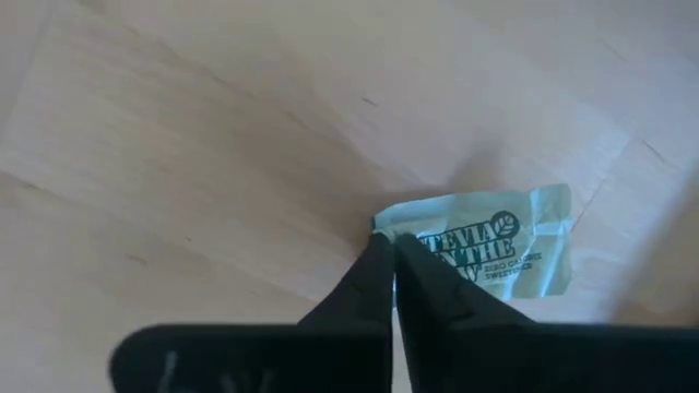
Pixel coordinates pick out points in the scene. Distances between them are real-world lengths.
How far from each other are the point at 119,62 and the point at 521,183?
0.11 metres

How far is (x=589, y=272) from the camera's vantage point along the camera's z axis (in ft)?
0.37

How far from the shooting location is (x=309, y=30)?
84mm

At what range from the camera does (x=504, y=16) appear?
0.09 meters

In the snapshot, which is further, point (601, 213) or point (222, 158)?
point (601, 213)

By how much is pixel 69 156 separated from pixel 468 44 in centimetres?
10.1

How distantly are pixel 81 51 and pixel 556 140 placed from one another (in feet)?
0.40

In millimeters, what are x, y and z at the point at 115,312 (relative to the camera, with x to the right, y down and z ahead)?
(-62, 31, 94)

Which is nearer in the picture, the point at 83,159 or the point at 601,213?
the point at 83,159

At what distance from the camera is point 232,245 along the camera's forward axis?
0.309 feet

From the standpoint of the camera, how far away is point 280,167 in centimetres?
9.1

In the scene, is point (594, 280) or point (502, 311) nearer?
point (502, 311)

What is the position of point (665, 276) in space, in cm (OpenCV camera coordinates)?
(10.8, 2.7, 11.9)

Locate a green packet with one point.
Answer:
(497, 253)

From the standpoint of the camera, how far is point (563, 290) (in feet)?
0.34

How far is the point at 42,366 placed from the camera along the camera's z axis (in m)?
0.10

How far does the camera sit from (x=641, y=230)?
0.11m
